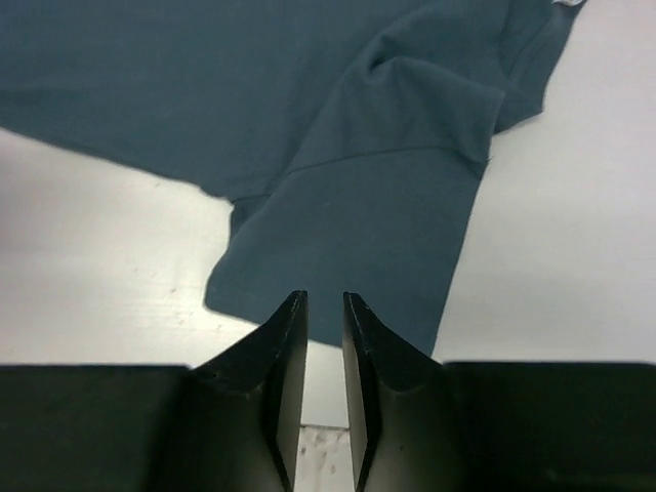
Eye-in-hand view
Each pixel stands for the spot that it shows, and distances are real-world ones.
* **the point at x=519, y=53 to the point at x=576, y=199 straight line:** 0.126 meters
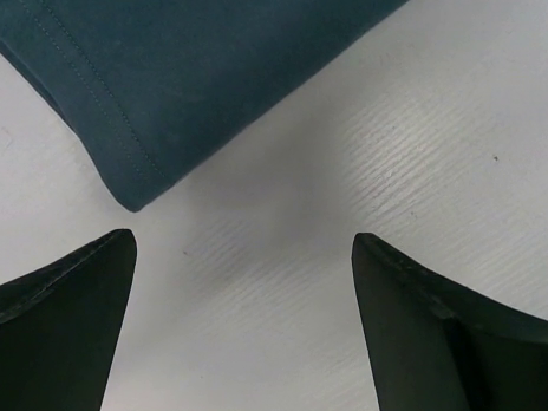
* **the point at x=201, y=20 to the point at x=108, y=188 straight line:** 0.075 meters
